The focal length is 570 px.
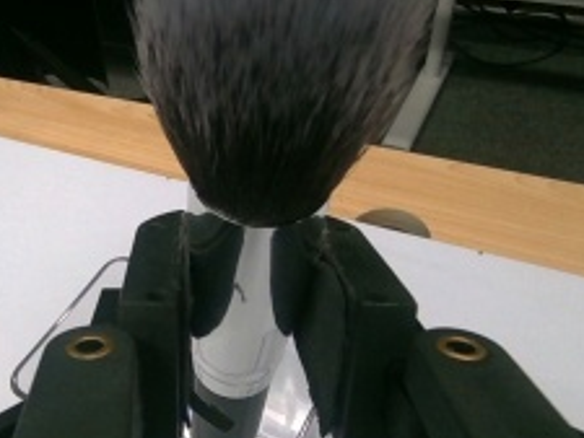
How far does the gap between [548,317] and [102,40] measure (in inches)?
57.29

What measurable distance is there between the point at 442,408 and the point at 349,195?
33.1 cm

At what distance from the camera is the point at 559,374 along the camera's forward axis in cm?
27.7

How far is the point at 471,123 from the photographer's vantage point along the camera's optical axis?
1.54 metres

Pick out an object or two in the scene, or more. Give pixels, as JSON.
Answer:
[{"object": "makeup brush", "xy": [260, 198]}]

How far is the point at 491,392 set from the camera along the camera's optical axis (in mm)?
67

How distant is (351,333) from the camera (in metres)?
0.08

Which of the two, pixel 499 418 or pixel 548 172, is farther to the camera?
pixel 548 172

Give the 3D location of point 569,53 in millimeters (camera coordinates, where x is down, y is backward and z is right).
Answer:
(-467, -1768, 771)

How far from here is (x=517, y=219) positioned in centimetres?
37.8

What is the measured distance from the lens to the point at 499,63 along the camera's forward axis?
1.74 meters

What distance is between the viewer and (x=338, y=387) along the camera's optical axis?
0.08 m

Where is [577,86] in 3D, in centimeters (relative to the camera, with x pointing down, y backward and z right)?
(-34.7, -165.0, 74.1)

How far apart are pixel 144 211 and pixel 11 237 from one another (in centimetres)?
8.9

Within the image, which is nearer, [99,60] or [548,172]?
[548,172]

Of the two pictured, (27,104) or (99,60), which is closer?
(27,104)

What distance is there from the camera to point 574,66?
5.655 feet
